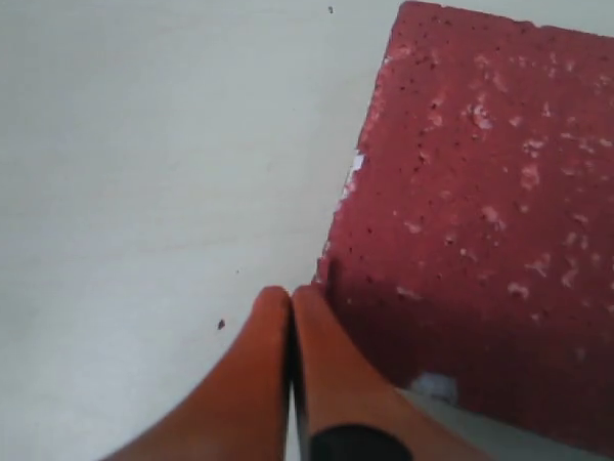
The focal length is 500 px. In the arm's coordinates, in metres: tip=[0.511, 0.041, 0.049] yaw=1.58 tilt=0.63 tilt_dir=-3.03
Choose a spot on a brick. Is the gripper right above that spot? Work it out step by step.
Brick: pixel (482, 204)
Where the gripper would land: (302, 327)
Gap right in the picture: about 0.049 m
Gap up in the picture: about 0.032 m
Picture right, in the arm's axes = (cos(yaw), sin(yaw)) = (cos(1.58), sin(1.58)) = (-0.009, 1.000)
Picture up, in the arm's axes = (-sin(yaw), cos(yaw)) = (-1.000, -0.009)
Move = gap right * picture right + gap up * picture up = 0.049 * (-0.009, 1.000) + 0.032 * (-1.000, -0.009) = (-0.032, 0.049) m
Target = tip + move = (0.511, 0.041) + (-0.032, 0.049) = (0.479, 0.090) m
Length of the move = sqrt((-0.032)^2 + 0.049^2) = 0.059 m
Lined up (within 0.02 m)? 0.059 >= 0.02, so no
